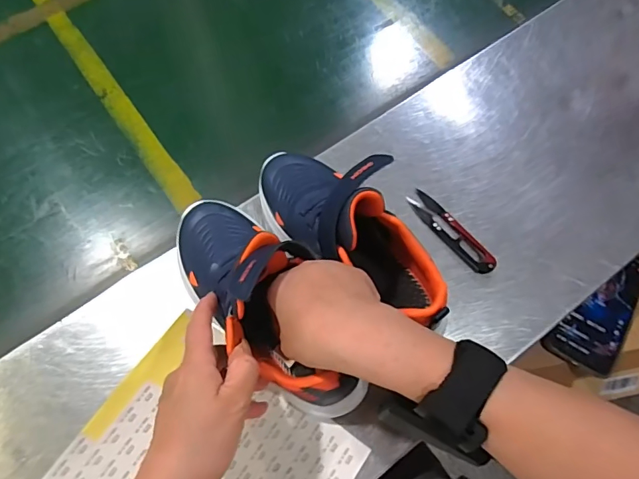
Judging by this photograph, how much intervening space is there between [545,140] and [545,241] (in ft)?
0.364

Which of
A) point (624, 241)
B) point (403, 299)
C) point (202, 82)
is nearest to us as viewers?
point (403, 299)

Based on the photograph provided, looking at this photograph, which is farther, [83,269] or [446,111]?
[446,111]

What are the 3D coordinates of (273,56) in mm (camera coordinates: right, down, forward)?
(-56, -222, 553)

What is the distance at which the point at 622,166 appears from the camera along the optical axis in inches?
19.20

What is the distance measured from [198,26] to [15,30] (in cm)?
20.8

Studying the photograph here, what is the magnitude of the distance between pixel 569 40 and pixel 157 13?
1.604ft

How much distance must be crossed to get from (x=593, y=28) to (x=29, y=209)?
654mm

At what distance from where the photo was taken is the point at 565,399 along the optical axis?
0.237 m

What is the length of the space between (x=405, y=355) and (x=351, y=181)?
0.439ft

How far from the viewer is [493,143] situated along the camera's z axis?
0.480 meters

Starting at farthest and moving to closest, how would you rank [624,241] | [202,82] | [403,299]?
1. [202,82]
2. [624,241]
3. [403,299]

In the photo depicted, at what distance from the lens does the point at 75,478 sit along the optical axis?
355mm

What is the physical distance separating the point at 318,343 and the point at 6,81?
0.484 meters

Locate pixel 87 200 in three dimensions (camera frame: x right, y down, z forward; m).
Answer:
(-0.242, -0.041, 0.470)

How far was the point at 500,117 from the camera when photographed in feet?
1.599

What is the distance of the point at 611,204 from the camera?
1.543 feet

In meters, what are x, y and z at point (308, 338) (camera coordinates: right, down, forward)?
(-0.007, 0.062, 0.284)

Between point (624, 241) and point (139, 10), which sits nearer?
point (624, 241)

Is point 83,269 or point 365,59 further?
point 365,59

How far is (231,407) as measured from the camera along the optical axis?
11.00 inches

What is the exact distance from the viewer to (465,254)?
444 mm

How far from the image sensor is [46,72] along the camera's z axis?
51.0cm
